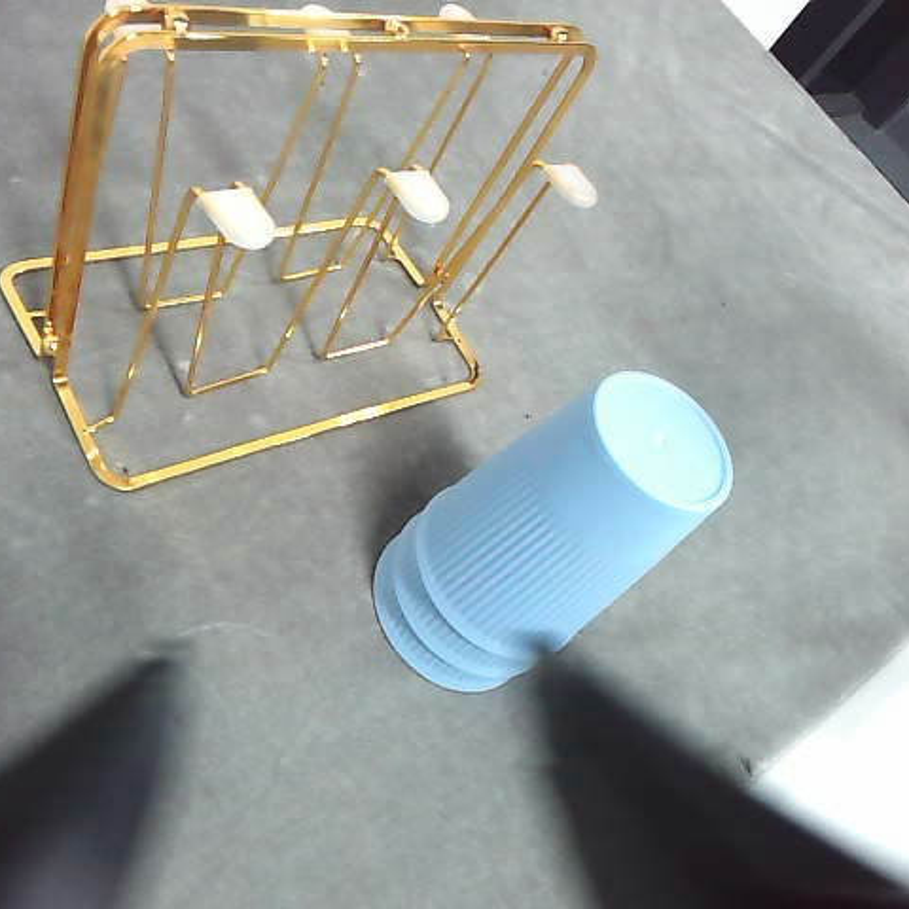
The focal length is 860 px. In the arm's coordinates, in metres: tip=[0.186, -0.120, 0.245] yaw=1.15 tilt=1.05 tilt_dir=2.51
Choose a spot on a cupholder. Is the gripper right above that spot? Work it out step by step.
Cupholder: pixel (86, 209)
Where the gripper would land: below the image
Gap right in the image ≈ -0.067 m
Gap up in the image ≈ 0.211 m
Image right, in the arm's axes = (cos(yaw), sin(yaw)) = (cos(1.15), sin(1.15)) = (0.408, 0.913)
Image up, in the arm's axes = (-sin(yaw), cos(yaw)) = (-0.913, 0.408)
Move = gap right × image right + gap up × image up = -0.067 × (0.408, 0.913) + 0.211 × (-0.913, 0.408) = (-0.220, 0.025) m
New position = tip + move = (0.186, -0.120) + (-0.220, 0.025) = (-0.034, -0.095) m
Distance to move = √((-0.220)² + 0.025²) = 0.221 m
Lined up (within 0.02 m)? 0.221 ≥ 0.02, so no
